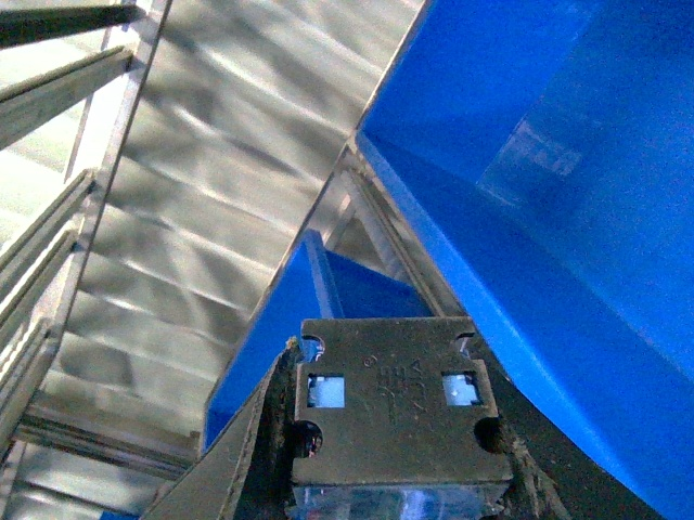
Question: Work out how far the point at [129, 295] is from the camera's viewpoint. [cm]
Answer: 108.4

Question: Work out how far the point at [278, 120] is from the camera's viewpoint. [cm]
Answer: 91.8

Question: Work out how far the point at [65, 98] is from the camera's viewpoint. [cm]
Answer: 53.6

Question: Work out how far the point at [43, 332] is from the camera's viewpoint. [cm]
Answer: 103.6

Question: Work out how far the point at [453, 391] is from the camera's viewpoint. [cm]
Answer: 7.9

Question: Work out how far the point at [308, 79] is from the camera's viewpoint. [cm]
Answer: 88.4

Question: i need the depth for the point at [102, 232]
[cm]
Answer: 99.3

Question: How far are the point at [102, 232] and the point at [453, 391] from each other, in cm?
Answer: 108.9

